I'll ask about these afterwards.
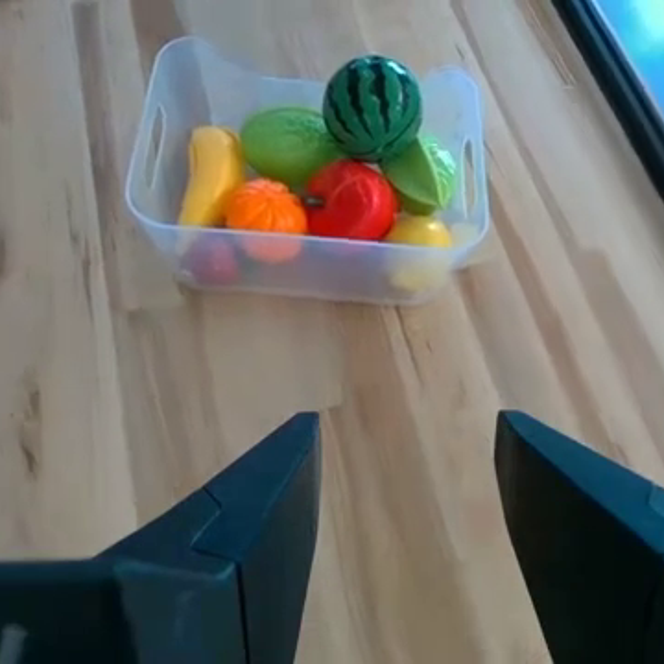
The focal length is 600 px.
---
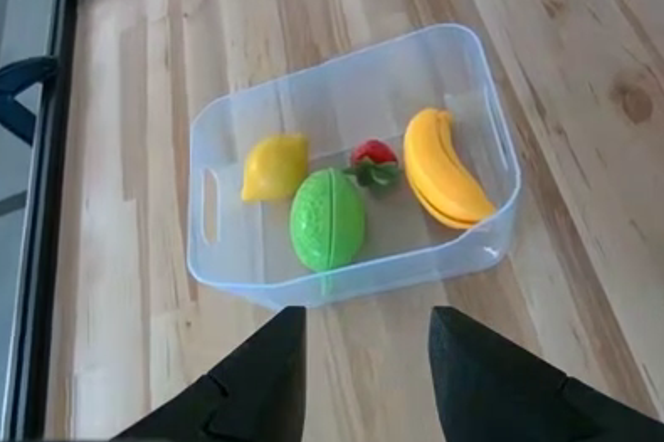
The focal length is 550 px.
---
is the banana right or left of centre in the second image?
right

